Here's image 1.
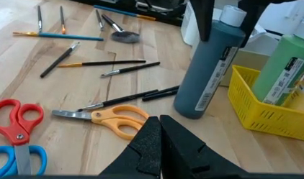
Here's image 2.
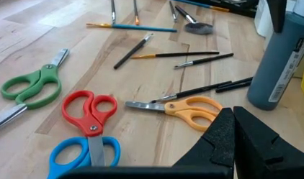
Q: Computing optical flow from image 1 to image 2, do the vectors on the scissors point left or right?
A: right
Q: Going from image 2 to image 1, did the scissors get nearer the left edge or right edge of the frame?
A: left edge
